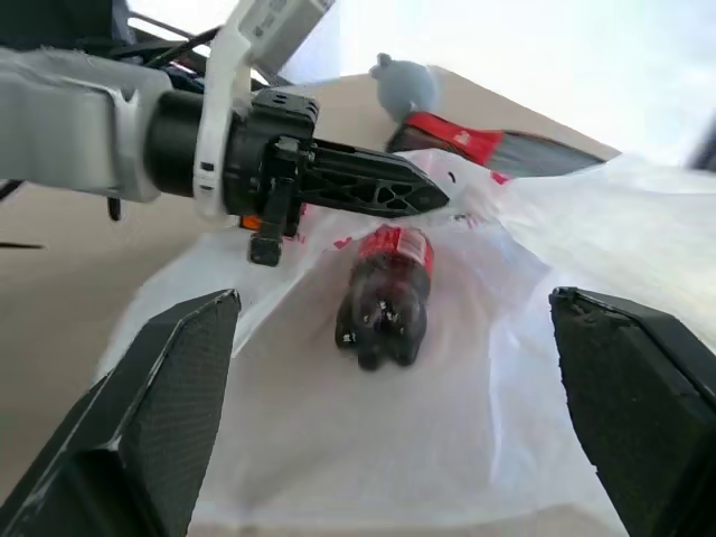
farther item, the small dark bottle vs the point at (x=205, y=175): The small dark bottle.
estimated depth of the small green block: Not in the image.
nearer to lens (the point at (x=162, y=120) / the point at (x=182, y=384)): The point at (x=182, y=384).
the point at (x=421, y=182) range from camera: 0.213 metres.
